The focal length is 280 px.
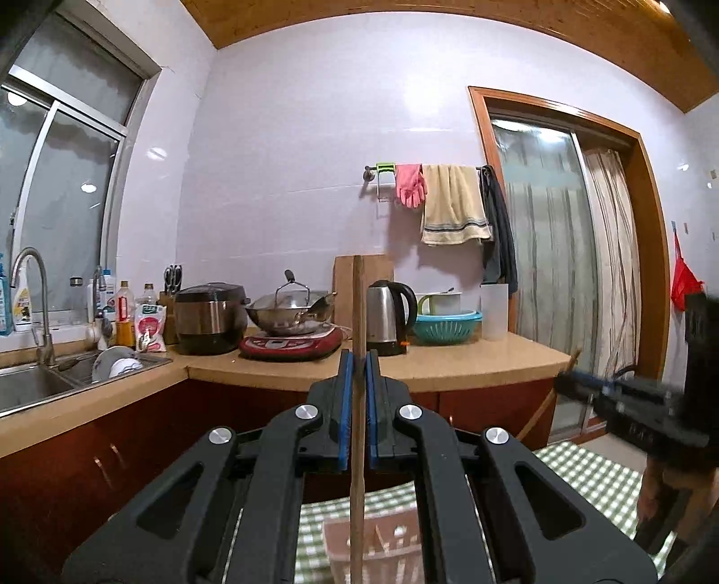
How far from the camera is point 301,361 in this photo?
79.9cm

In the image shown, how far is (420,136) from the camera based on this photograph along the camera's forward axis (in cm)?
119.1

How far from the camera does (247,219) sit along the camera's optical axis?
1280 mm

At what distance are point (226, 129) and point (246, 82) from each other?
382 millimetres

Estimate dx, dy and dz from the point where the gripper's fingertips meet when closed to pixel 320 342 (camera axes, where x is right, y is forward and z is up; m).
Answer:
(-0.122, 0.715, -0.129)

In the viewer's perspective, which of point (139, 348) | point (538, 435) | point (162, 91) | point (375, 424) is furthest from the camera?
point (162, 91)

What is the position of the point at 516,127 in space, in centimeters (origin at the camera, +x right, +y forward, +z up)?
(99.3, 132.8, 103.1)

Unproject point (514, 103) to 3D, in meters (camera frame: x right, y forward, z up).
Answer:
(0.906, 1.156, 1.096)

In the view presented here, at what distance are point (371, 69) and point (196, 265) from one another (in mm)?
1484

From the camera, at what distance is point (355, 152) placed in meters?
1.224

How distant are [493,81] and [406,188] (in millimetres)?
1026

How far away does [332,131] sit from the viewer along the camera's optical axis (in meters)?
1.236

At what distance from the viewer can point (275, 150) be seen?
126.7 centimetres

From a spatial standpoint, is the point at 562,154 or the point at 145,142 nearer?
the point at 145,142

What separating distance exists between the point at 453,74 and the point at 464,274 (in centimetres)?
117.7

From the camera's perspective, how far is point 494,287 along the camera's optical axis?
0.931m

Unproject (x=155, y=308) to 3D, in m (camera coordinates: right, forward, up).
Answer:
(-0.806, 0.878, -0.072)

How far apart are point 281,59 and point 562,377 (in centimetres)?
202.8

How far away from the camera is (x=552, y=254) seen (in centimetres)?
137.1

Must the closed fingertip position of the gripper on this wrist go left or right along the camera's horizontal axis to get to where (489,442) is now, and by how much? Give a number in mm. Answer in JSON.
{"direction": "right", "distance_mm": 35}

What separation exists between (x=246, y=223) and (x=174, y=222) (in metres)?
0.506

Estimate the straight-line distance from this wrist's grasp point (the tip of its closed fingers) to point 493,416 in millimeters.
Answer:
670

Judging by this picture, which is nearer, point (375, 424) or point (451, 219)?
point (375, 424)

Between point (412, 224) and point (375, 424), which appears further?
point (412, 224)

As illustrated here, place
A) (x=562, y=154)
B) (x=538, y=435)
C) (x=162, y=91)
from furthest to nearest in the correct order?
(x=562, y=154)
(x=162, y=91)
(x=538, y=435)

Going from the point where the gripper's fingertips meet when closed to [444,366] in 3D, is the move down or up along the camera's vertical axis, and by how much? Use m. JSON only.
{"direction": "down", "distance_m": 0.167}

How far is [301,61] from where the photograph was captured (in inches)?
49.70
